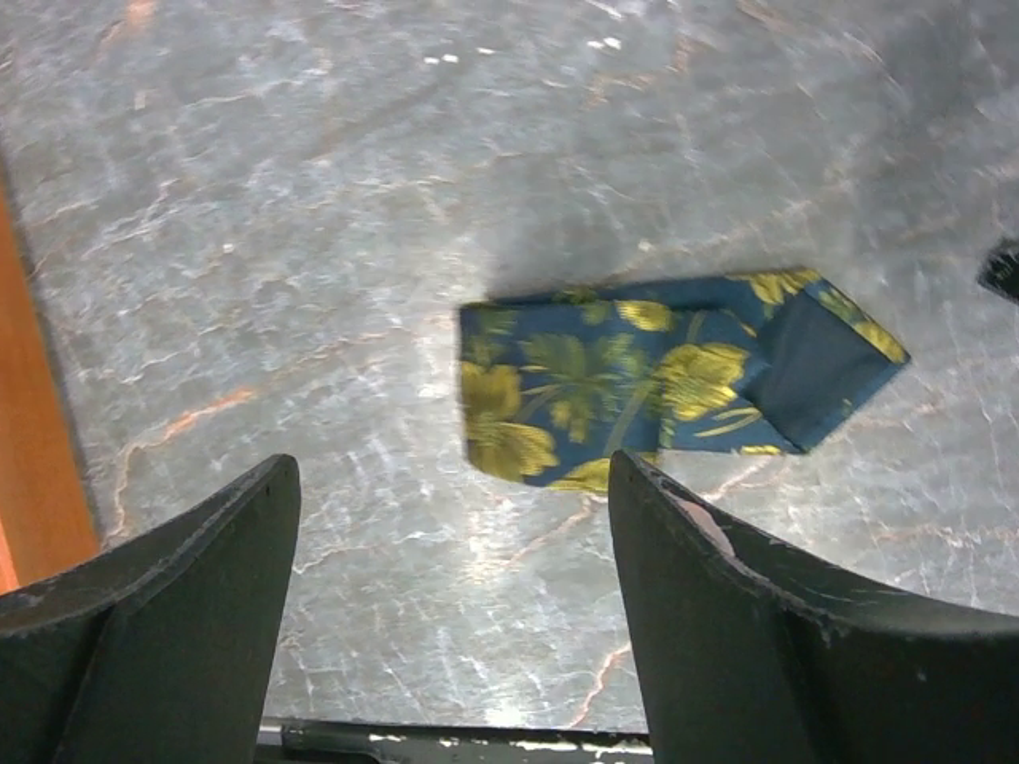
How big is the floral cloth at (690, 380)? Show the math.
True size ≈ 16.3 cm
Edges: (462, 402), (906, 361)
Apparent size = √((906 - 462)² + (402 - 361)²) = 446 px
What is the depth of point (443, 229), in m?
0.277
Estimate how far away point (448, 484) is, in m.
0.298
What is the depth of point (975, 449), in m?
0.253
